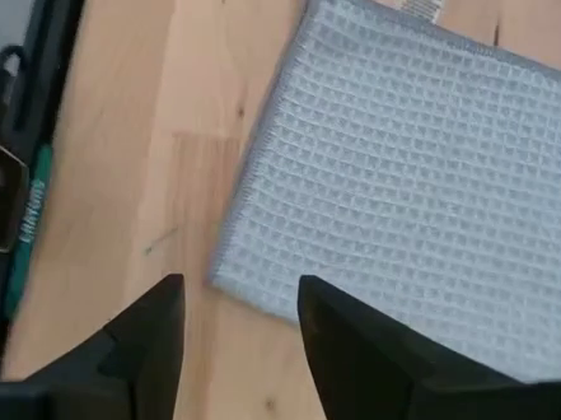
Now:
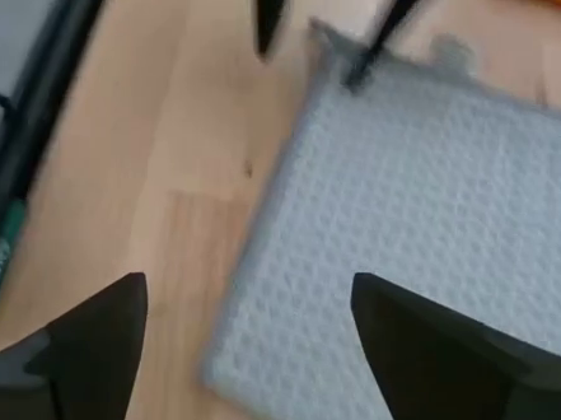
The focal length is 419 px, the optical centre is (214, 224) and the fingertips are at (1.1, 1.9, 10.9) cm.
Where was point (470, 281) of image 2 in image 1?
[417, 200]
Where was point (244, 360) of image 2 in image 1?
[242, 267]
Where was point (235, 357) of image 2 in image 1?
[235, 264]
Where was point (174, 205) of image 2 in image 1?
[180, 144]
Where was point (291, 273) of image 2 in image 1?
[277, 199]
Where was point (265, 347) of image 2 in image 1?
[258, 257]
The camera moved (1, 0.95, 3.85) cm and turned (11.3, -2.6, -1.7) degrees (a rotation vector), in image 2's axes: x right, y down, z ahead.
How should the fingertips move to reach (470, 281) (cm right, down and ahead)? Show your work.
In image 1: (417, 200)
Lens distortion: small
Without the rotation = (417, 200) rotated by (-11.3, 2.6, 1.7) degrees = (443, 290)
Disparity in x = 443 - 470 = -27 px
Pixels from centre = 443 - 214 = 229 px
Depth = (focal length * move right - pixels from centre * move ahead) / disparity = (419 * 1 - 229 * 3.85) / (-27) = (419 - 881.65) / (-27) = -462.65 / (-27) = 17.1 cm
Right of the camera: about 10.6 cm
Down from the camera: about 2.4 cm
Offset = (right, down, depth) - fingertips = (10.6, 2.4, 17.1) - (1.1, 1.9, 10.9) = (9.5, 0.5, 6.2) cm
If I closed now, would that point be between the fingertips? no
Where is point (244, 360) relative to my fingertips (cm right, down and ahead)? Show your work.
In image 1: (242, 267)
Lens distortion: small
Without the rotation = (242, 267) rotated by (-11.3, 2.6, 1.7) degrees = (260, 355)
Disparity in x = 260 - 244 = 16 px
Pixels from centre = 260 - 214 = 46 px
Depth = (focal length * move right - pixels from centre * move ahead) / disparity = (419 * 1 - 46 * 3.85) / 16 = (419 - 177.1) / 16 = 241.9 / 16 = 15.1 cm
Right of the camera = (x - centre x) * depth / focal length = (244 - 214) * 15.1 / 419 = 1.1 cm
Down from the camera = (y - centre y) * depth / focal length = (360 - 224) * 15.1 / 419 = 4.9 cm
Offset = (right, down, depth) - fingertips = (1.1, 4.9, 15.1) - (1.1, 1.9, 10.9) = (0.0, 3.0, 4.2) cm
If I closed now, would that point be between the fingertips? no
